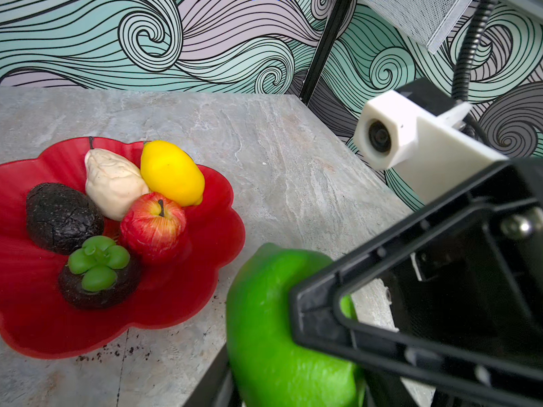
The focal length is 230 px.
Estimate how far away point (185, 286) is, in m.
0.26
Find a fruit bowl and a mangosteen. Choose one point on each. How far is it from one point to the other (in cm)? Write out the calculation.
Fruit bowl: at (29, 316), depth ≈ 18.3 cm
Mangosteen: at (98, 279), depth ≈ 19.7 cm
Gap across the image ≈ 5.0 cm
Depth gap = 19.7 - 18.3 = 1.4 cm
Straight-line distance = sqrt(gap across the image^2 + depth gap^2) = sqrt(5.0^2 + 1.4^2) = 5.2 cm
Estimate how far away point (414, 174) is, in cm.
13.3
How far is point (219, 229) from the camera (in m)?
0.31
